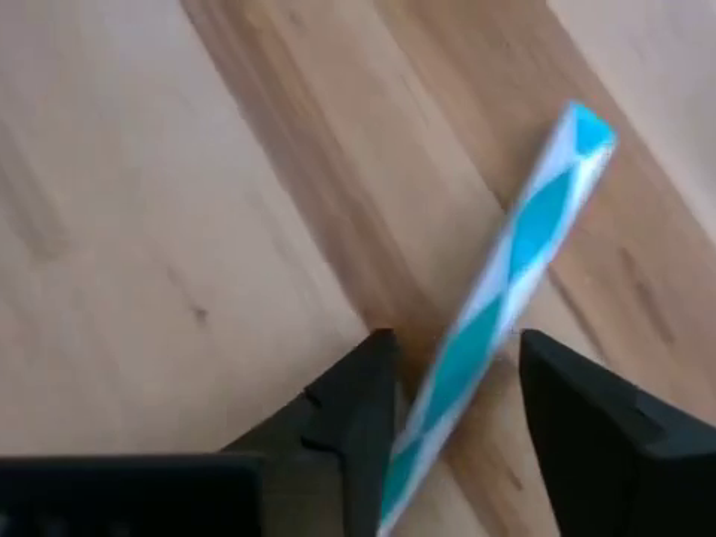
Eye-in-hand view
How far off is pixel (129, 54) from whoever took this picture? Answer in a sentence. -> It's about 119 millimeters away.
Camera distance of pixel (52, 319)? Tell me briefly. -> Estimated at 108 millimeters.
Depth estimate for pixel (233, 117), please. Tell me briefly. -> Roughly 116 millimeters.
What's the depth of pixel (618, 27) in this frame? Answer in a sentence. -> It's 121 millimeters away.
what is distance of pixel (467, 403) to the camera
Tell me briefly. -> Around 99 millimeters.
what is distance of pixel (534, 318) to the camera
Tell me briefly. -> Roughly 108 millimeters.
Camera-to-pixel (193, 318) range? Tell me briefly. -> 108 millimeters or so.
